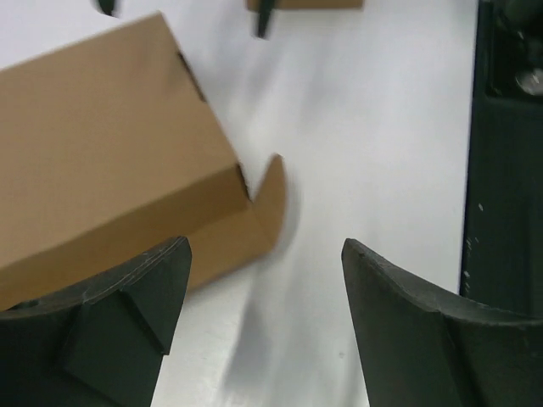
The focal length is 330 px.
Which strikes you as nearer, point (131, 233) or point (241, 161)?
point (131, 233)

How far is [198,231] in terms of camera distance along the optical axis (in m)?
0.26

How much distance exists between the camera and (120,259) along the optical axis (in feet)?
0.79

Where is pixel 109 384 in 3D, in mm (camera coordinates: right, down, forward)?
(-42, 45, 83)

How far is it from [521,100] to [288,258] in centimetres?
25.9

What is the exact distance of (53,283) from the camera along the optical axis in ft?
0.75

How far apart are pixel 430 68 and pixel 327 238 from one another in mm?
209

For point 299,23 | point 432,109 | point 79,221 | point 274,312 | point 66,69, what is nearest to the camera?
point 79,221

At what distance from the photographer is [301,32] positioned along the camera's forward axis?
362 millimetres

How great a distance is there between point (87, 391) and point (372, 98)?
311mm

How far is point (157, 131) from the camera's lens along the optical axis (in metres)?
0.24

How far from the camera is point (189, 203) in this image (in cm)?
22.9

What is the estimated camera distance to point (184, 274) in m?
0.15

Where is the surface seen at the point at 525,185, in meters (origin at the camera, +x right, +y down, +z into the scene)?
(0.202, -0.017, 0.264)

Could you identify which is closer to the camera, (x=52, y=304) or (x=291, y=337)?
(x=52, y=304)

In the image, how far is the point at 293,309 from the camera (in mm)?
237

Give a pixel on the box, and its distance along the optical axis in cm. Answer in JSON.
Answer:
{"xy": [101, 144], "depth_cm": 23.5}

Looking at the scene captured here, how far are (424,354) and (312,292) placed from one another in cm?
17.6
